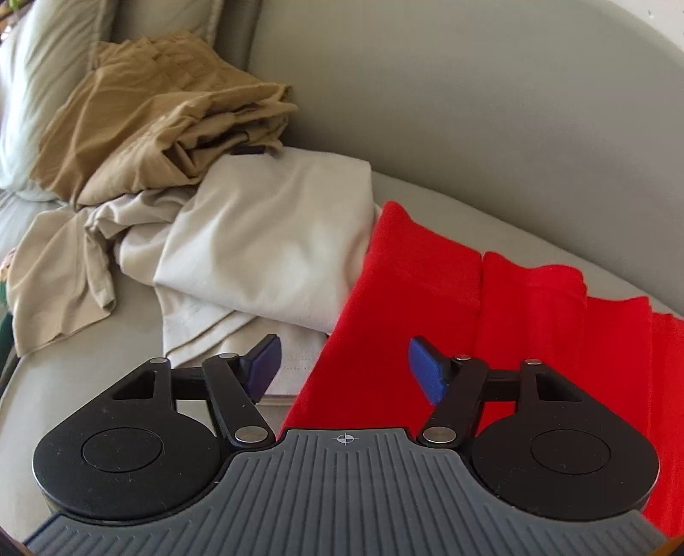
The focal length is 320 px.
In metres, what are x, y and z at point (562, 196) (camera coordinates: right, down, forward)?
(0.202, -0.072, 0.249)

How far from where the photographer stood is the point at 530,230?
0.277 metres

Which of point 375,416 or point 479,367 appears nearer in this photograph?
point 479,367

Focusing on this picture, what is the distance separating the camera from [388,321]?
0.551ft

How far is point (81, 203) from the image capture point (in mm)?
214

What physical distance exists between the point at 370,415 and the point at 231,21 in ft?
1.422

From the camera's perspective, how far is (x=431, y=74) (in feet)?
0.829

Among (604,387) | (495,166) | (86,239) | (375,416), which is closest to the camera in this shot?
(375,416)

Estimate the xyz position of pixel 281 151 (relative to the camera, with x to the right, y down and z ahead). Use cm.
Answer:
(-5.2, -9.2, 22.9)

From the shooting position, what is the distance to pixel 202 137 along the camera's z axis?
0.608ft

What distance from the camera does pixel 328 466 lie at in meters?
0.048

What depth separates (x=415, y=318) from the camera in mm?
174

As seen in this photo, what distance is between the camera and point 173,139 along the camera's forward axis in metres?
0.163

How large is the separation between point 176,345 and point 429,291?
0.158 meters

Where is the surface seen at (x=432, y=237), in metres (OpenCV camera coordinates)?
(0.054, -0.023, 0.204)

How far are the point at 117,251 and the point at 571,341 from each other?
339mm

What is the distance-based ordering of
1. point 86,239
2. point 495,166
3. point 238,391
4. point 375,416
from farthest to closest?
point 495,166
point 86,239
point 375,416
point 238,391

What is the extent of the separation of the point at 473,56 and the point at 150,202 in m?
0.296

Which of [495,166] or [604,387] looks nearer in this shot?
[604,387]

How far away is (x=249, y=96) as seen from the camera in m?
0.221

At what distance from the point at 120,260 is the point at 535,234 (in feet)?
1.192

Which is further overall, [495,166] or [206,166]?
[495,166]

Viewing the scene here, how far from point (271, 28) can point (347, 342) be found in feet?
1.193
